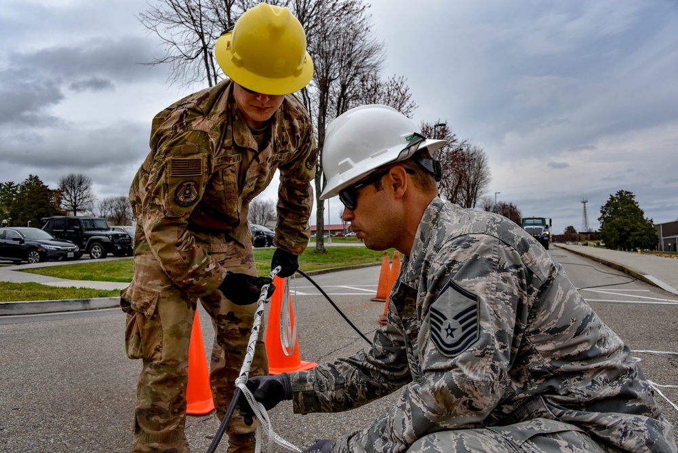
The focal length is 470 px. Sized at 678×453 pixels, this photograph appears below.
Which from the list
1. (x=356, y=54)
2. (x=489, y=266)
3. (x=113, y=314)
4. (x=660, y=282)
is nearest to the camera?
(x=489, y=266)

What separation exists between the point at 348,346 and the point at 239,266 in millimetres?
2549

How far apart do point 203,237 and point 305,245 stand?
697mm

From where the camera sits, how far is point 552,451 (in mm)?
1265

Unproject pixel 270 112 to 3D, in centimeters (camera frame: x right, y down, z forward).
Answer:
(-34, -56, 233)

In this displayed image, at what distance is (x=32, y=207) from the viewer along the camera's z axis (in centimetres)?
4978

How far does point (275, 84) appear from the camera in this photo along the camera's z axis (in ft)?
7.29

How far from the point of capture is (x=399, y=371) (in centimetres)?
192

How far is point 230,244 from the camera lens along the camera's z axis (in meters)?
2.55

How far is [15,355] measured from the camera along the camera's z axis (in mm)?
4531

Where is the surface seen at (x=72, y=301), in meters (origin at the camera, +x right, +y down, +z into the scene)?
(-4.45, 1.25, 7.89)

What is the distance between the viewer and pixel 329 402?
1.93 m

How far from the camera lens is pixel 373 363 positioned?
76.5 inches

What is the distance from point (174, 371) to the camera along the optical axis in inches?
84.9

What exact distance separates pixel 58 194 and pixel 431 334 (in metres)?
62.8

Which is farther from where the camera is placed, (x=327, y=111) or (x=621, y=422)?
(x=327, y=111)

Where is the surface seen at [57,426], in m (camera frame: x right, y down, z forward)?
(-1.71, 1.21, 2.86)

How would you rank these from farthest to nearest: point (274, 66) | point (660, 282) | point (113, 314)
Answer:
point (660, 282) → point (113, 314) → point (274, 66)

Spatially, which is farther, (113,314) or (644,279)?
(644,279)

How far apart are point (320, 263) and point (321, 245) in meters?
4.22

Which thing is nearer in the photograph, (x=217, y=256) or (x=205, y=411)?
(x=217, y=256)

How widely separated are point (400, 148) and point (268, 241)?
27.5 m

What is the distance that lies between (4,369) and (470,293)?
4.36m
